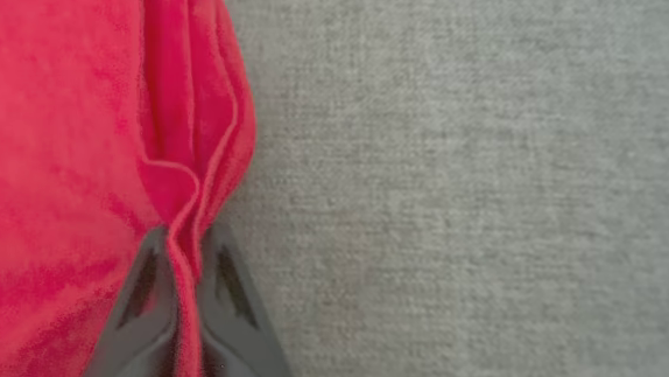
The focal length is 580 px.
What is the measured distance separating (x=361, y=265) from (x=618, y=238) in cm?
4.1

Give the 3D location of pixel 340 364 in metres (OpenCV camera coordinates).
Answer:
(0.001, 0.028, 0.091)

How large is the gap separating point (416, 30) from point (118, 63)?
5.7cm

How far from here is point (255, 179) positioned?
100 millimetres

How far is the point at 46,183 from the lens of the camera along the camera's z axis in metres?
0.10

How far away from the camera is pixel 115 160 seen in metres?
0.10

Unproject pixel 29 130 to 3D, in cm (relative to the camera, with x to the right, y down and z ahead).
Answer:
(-5.8, -1.2, 10.2)

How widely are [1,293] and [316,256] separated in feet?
0.18

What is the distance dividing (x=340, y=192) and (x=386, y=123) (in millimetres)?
15

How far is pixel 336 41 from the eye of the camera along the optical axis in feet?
0.36

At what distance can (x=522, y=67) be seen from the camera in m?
0.11

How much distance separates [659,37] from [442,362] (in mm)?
71

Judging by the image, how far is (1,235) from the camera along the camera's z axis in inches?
3.71

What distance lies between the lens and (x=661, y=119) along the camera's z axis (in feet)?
0.36

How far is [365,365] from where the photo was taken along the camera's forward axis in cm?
9.2

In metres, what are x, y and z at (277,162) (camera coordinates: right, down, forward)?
(-0.010, -0.004, 0.101)

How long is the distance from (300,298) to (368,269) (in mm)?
12

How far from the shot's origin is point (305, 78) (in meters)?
0.11
